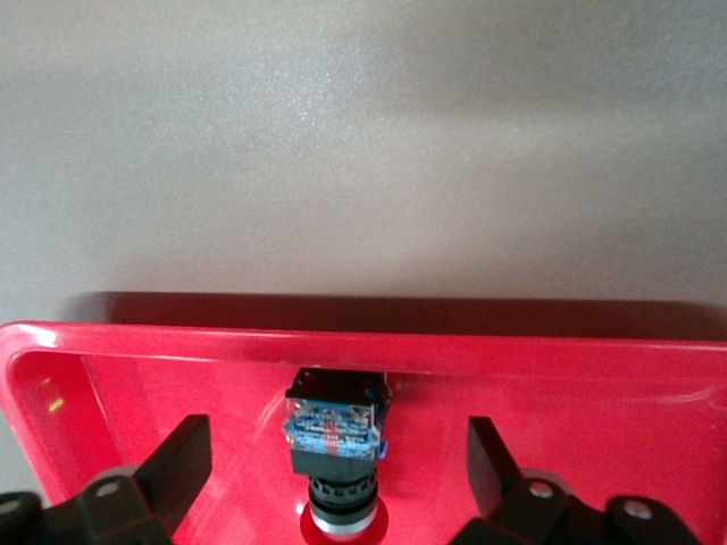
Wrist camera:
Question: For this image, is the red button at (332, 432) less than 6.5 cm away from the camera?
Answer: No.

Question: From the camera, how far is the red tray at (591, 410) (centimetres)? Digits only.
Answer: 16.5

Question: What's the range from the camera to the point at (61, 82) (centimetres)? Digits only.
Answer: 15.9

Question: What distance separates the point at (645, 95) from the camera (centimetres)? Digits only.
Answer: 12.4

Question: Where along the depth axis is the point at (270, 239), counting from the camera (centimetres)? Digits only.
Answer: 16.7

Question: I need to know which of the point at (598, 470) and the point at (620, 63) is farther from the camera.
Answer: point at (598, 470)

Question: Who's farther from the camera here, the point at (569, 405) or the point at (707, 301)?
Answer: point at (569, 405)

Question: Measure how far the red button at (332, 432) and the red tray at (591, 410) are from each other. Answer in centimetres. Digits only.
Answer: 9.8

